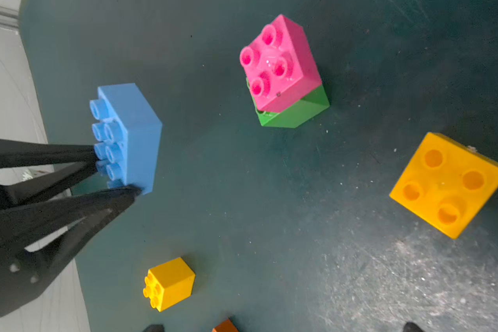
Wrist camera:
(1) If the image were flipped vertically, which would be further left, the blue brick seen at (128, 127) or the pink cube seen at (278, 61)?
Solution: The blue brick.
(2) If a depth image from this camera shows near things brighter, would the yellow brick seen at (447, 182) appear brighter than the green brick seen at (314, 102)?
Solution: Yes.
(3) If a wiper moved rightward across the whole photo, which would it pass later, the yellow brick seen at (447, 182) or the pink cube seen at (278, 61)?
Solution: The yellow brick.
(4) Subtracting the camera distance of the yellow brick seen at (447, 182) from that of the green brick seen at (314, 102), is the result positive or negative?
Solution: Positive.
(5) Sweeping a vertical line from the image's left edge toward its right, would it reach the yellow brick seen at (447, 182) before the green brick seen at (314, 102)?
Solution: No.
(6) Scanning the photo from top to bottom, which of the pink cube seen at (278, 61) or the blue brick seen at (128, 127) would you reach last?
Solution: The blue brick.
